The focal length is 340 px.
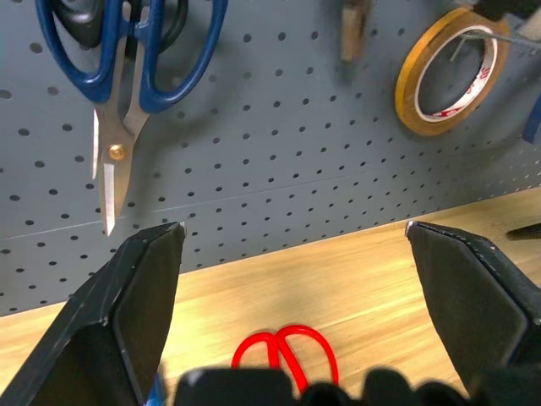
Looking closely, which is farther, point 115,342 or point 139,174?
point 139,174

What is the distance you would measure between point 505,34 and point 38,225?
1.341 feet

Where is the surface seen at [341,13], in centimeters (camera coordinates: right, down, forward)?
(4.9, -12.9, 22.1)

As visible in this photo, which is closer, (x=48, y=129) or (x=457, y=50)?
(x=48, y=129)

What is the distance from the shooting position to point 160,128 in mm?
235

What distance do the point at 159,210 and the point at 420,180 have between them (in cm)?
28.7

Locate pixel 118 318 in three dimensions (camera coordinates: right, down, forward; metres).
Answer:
(-0.029, 0.021, 0.063)

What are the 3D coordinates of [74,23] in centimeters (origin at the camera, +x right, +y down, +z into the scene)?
(-9.2, -8.7, 15.6)

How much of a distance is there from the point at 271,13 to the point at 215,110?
7.3 cm

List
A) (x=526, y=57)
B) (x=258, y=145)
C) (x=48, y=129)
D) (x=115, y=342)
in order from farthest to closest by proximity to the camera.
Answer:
(x=526, y=57) → (x=258, y=145) → (x=48, y=129) → (x=115, y=342)

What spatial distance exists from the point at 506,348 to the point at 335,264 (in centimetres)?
30.5

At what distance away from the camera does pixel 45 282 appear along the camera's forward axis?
300 millimetres

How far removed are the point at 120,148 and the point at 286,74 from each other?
12.4cm

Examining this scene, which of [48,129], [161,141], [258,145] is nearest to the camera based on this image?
[48,129]

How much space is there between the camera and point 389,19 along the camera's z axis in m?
0.24

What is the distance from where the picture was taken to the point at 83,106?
20.7 centimetres

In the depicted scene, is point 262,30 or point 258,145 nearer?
point 262,30

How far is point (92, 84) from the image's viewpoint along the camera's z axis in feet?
0.55

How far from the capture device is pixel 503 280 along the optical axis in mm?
67

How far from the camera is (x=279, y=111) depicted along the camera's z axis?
0.847 ft

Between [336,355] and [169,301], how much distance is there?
0.24m

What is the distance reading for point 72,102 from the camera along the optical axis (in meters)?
0.20

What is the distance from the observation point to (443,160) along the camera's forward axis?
1.218 ft
